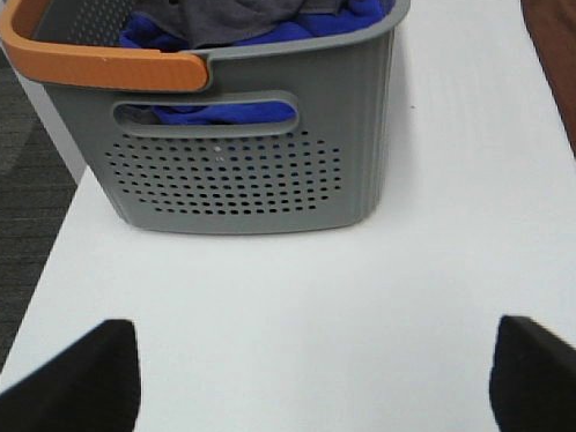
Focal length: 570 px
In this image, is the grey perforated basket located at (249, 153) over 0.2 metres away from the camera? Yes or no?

Yes

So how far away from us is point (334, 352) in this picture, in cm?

About 40.6 centimetres.

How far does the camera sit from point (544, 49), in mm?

Depth: 613 millimetres.

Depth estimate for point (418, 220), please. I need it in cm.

47.7 centimetres.

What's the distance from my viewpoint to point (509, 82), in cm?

58.0 centimetres from the camera.

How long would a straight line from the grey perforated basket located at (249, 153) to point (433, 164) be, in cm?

It comes to 19.9 centimetres.

